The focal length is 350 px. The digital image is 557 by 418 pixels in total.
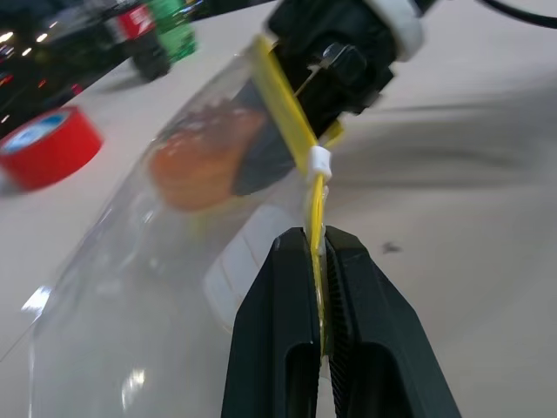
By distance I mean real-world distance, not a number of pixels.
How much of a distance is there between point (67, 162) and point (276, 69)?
32.5cm

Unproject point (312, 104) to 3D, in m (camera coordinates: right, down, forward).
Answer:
(0.014, -0.049, 0.151)

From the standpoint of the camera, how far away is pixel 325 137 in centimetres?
17.4

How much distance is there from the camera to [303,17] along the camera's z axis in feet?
0.447

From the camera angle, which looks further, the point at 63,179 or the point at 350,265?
the point at 63,179

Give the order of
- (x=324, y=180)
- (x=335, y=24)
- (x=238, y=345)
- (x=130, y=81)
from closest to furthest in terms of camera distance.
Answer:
(x=238, y=345), (x=324, y=180), (x=335, y=24), (x=130, y=81)

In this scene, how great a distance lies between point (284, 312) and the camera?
0.063 metres

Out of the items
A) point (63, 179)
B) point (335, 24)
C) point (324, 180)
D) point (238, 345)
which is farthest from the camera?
point (63, 179)

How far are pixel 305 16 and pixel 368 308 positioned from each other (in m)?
0.121

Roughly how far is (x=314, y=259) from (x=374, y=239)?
10.0 centimetres

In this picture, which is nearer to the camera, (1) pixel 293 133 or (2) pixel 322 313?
(2) pixel 322 313

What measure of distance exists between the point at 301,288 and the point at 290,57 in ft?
0.366

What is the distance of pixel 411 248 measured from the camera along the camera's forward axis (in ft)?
0.532

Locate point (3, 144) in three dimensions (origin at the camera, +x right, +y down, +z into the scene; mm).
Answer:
(-305, -79, 373)

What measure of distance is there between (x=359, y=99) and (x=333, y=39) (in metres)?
0.029

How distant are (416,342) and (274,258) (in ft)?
0.107

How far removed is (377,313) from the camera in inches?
2.48

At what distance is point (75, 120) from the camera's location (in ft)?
1.217

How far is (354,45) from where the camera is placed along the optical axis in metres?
0.134

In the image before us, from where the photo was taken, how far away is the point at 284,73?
148 mm

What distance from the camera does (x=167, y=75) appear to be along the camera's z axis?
515 mm

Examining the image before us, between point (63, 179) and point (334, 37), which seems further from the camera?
point (63, 179)

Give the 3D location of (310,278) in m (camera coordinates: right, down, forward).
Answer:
(0.006, 0.013, 0.071)
